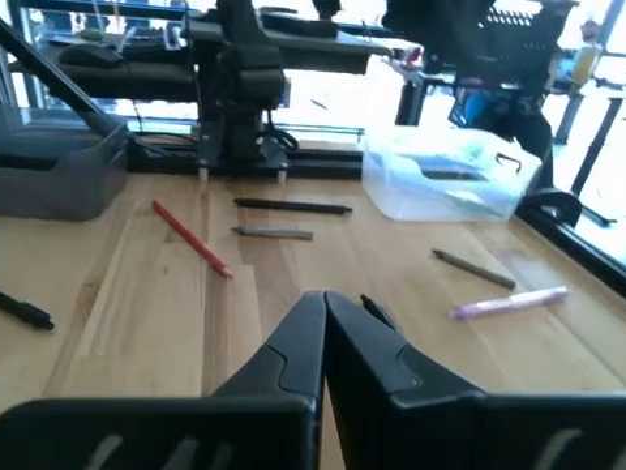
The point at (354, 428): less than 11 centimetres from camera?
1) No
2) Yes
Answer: 2
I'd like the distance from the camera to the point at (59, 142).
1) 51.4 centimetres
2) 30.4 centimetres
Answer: 1
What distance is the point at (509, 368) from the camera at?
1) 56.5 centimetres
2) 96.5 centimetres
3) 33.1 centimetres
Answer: 3
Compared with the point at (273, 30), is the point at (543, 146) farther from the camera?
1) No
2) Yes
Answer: 2
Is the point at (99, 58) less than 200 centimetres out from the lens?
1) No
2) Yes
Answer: 2
